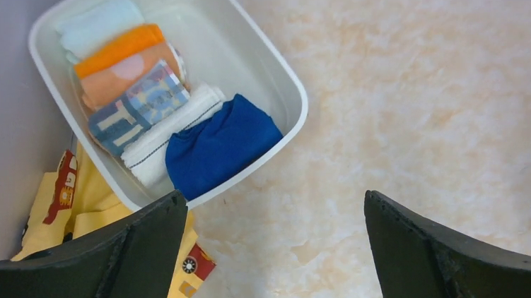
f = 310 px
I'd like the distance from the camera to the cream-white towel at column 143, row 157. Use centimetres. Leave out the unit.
40.7
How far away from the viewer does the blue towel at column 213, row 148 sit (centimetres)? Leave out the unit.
39.0
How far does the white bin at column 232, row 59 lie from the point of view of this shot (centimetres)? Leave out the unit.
50.6
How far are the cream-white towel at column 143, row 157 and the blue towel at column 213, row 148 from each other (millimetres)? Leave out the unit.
100
